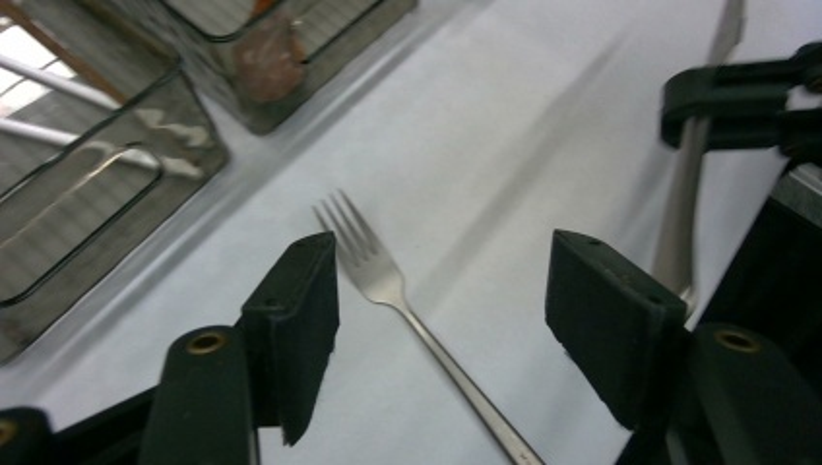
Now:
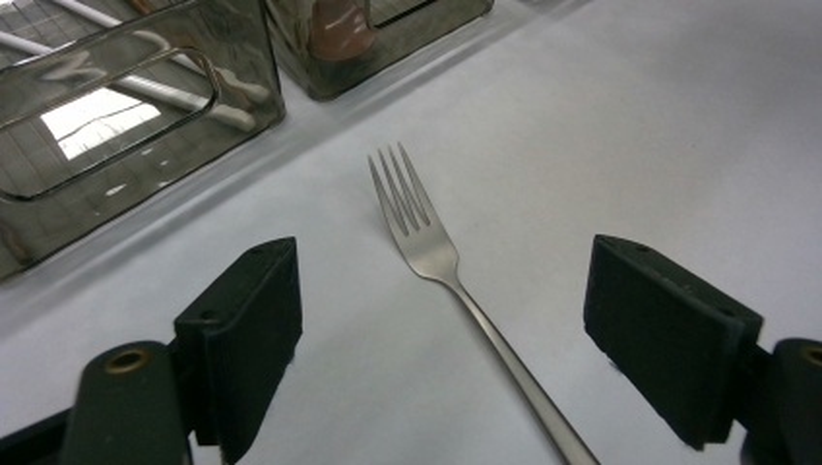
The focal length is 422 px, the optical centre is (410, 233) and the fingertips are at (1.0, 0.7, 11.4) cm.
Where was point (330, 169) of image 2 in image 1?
[282, 207]
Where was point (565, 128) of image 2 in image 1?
[493, 134]
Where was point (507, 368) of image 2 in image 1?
[448, 373]
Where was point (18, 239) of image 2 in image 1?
[16, 328]
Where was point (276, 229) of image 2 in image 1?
[242, 276]
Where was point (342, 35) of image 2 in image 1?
[272, 78]
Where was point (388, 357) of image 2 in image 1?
[353, 376]
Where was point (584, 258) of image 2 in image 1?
[511, 265]
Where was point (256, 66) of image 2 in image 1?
[191, 113]
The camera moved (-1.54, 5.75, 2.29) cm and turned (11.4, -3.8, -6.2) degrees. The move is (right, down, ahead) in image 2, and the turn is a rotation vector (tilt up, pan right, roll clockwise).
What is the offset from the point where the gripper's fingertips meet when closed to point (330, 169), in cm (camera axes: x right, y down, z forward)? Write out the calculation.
Match in image 1: (282, 207)
Lens distortion: small
Without the rotation = (282, 207) rotated by (-11.4, 3.8, 6.2) degrees = (311, 279)
Parallax in y = 279 - 169 = 110 px
Pixels from centre = 279 - 233 = 46 px
Depth = (focal length * move down - pixels from centre * move ahead) / parallax = (422 * 5.75 - 46 * 2.29) / 110 = (2426.5 - 105.34) / 110 = 2321.16 / 110 = 21.1 cm
Right of the camera = (x - centre x) * depth / focal length = (330 - 410) * 21.1 / 422 = -4.0 cm
Down from the camera = (y - centre y) * depth / focal length = (169 - 233) * 21.1 / 422 = -3.2 cm
From the fingertips = (right, down, depth) - fingertips = (-4.0, -3.2, 21.1) - (1.0, 0.7, 11.4) = (-5.0, -3.9, 9.7) cm
Would the fingertips close on that exact spot? no
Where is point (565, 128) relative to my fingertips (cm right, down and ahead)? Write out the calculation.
Match in image 1: (493, 134)
Lens distortion: small
Without the rotation = (493, 134) rotated by (-11.4, 3.8, 6.2) degrees = (526, 230)
Parallax in y = 230 - 128 = 102 px
Pixels from centre = 230 - 233 = -3 px
Depth = (focal length * move down - pixels from centre * move ahead) / parallax = (422 * 5.75 - (-3) * 2.29) / 102 = (2426.5 - (-6.87)) / 102 = 2433.37 / 102 = 23.9 cm
Right of the camera = (x - centre x) * depth / focal length = (565 - 410) * 23.9 / 422 = 8.8 cm
Down from the camera = (y - centre y) * depth / focal length = (128 - 233) * 23.9 / 422 = -5.9 cm
From the fingertips = (right, down, depth) - fingertips = (8.8, -5.9, 23.9) - (1.0, 0.7, 11.4) = (7.8, -6.6, 12.5) cm
Would the fingertips close on that exact spot? no
